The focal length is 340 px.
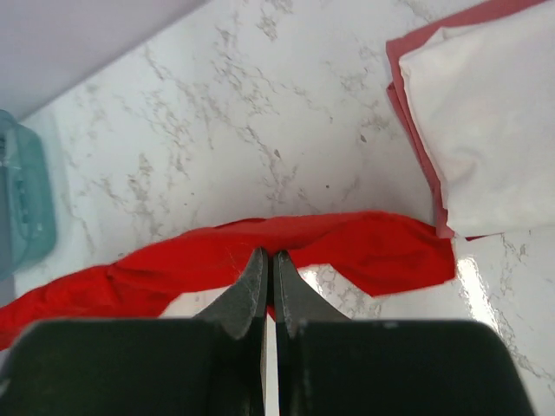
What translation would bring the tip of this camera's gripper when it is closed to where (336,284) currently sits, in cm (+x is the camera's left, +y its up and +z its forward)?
(-8.4, -8.2, 30.9)

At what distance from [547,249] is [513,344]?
11.1 cm

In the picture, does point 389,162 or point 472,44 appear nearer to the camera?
point 472,44

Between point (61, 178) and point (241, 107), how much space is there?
0.459 m

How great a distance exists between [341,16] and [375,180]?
0.249m

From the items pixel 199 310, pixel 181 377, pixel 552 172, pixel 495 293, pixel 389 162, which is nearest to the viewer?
pixel 181 377

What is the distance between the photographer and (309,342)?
35 mm

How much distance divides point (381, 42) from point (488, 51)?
180mm

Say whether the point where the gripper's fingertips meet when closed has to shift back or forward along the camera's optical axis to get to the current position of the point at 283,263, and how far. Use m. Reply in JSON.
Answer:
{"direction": "back", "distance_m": 0.027}

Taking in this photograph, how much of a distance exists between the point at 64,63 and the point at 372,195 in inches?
25.85

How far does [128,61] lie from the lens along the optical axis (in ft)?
2.207

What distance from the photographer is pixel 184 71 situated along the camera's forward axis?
60.8 cm

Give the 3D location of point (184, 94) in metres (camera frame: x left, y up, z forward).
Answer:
(0.164, 0.204, 0.603)

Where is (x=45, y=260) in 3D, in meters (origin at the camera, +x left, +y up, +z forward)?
(0.500, -0.112, 0.727)

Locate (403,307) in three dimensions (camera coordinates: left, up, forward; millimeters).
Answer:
(-159, -123, 420)

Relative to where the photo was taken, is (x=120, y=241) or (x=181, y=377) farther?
(x=120, y=241)

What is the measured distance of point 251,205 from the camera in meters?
0.525

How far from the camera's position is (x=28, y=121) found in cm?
80.3

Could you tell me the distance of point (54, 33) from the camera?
0.602m

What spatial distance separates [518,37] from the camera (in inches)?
11.88

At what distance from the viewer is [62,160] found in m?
0.734

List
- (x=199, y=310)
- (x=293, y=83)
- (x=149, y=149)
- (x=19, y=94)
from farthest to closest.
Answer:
(x=19, y=94) > (x=149, y=149) > (x=199, y=310) > (x=293, y=83)

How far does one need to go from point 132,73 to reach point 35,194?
1.186ft

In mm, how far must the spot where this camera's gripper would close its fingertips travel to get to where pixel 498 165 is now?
261

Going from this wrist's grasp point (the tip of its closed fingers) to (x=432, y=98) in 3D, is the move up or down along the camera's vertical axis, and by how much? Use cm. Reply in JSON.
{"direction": "up", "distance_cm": 13.0}

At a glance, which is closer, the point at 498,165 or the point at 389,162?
the point at 498,165

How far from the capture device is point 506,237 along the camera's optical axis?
0.381 m
